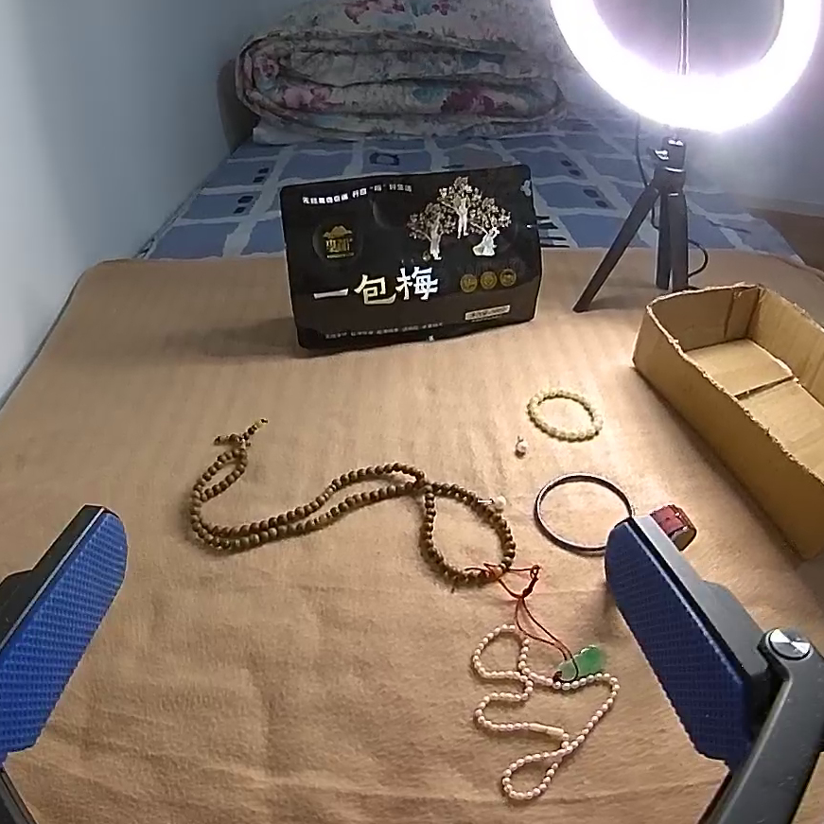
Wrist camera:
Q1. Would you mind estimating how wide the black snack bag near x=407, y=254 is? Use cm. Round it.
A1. 15

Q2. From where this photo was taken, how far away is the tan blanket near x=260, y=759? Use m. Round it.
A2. 0.24

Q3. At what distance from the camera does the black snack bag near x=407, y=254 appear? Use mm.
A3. 519

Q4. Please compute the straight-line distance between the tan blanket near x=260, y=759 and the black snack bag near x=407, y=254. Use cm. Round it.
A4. 42

